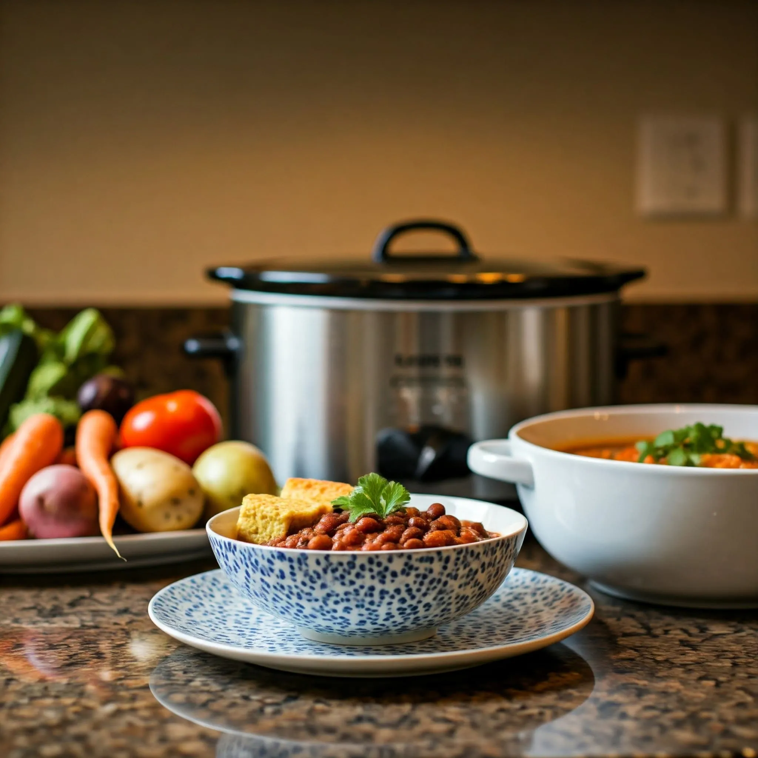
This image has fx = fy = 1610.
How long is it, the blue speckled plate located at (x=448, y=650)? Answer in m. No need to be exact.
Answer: ~0.24 meters
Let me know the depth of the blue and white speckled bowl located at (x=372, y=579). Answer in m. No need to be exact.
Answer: ~0.84 meters
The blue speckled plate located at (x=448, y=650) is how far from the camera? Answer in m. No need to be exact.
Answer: ~0.87 meters
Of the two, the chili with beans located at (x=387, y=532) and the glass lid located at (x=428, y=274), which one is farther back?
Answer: the glass lid
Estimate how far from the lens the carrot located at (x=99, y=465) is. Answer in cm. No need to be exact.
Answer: ~107 centimeters
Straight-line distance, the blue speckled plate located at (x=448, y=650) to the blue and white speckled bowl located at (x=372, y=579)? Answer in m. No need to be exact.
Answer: ~0.06 meters
